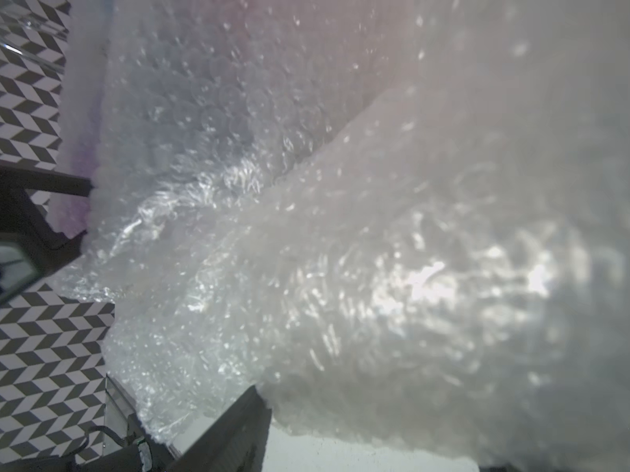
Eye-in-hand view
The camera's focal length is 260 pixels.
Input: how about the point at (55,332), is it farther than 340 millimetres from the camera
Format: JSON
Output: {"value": true}
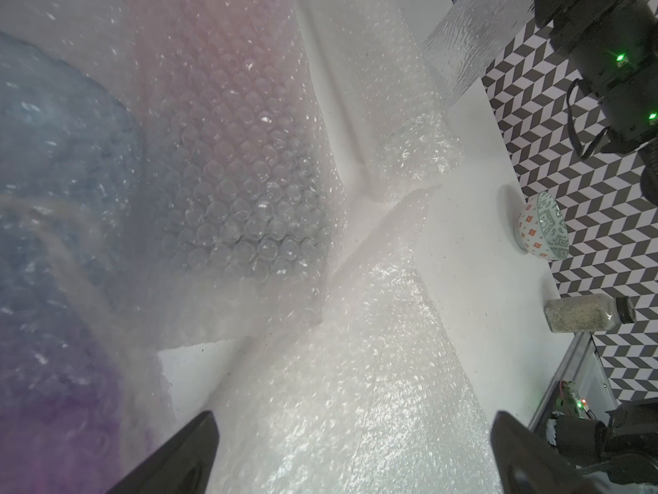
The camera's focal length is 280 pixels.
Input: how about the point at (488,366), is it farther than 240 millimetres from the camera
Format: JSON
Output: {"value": true}
